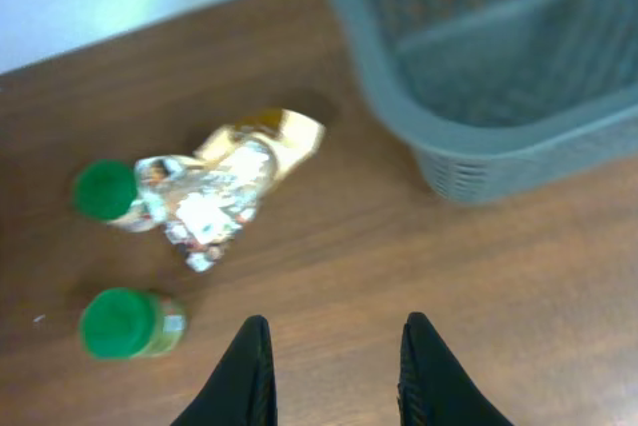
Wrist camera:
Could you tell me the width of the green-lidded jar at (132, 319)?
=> 2.5 in
